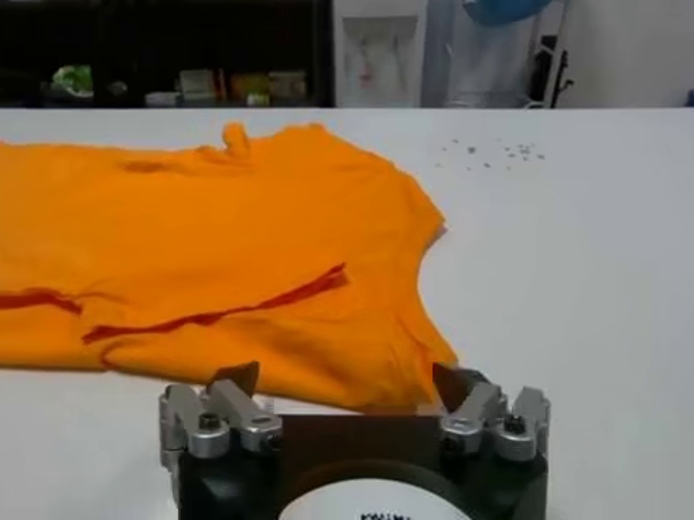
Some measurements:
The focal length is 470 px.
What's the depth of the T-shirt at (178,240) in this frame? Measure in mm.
357
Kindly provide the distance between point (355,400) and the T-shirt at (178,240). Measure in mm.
198
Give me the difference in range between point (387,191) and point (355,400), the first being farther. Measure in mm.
173
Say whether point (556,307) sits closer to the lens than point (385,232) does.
Yes.
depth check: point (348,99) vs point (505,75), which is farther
point (505,75)
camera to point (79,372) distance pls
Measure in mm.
256
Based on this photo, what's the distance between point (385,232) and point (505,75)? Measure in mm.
1765
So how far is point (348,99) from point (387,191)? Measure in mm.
1311
